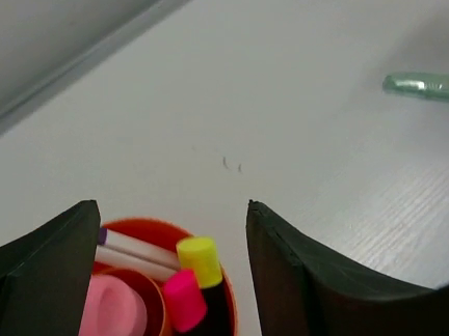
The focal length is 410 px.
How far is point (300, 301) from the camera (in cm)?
8.3
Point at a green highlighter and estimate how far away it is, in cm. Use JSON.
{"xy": [436, 86], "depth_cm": 42.4}
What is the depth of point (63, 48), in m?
0.556
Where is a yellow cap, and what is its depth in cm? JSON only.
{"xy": [197, 252], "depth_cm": 26.3}
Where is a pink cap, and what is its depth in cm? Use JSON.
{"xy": [184, 299], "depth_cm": 25.6}
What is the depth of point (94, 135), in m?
0.468
